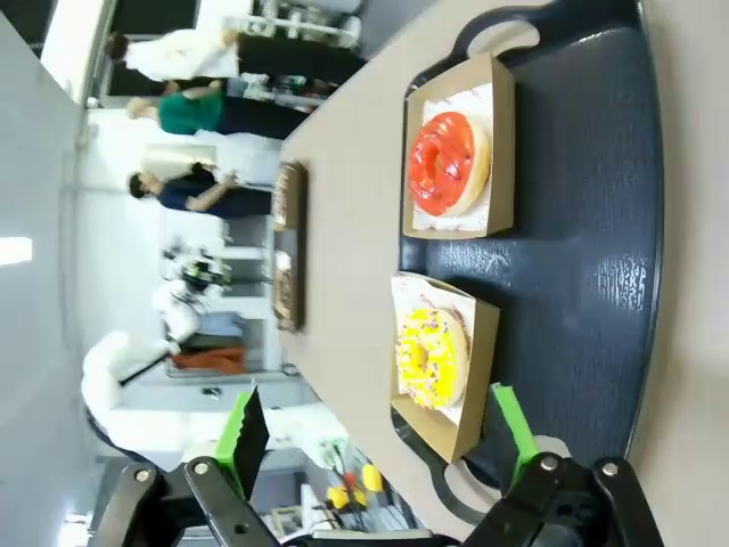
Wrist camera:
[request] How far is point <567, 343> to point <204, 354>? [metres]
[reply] 4.08
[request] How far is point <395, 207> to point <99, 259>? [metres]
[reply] 4.08
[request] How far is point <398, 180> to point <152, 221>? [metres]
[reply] 3.94
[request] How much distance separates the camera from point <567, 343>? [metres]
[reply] 0.25
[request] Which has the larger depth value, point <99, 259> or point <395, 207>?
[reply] point <99, 259>
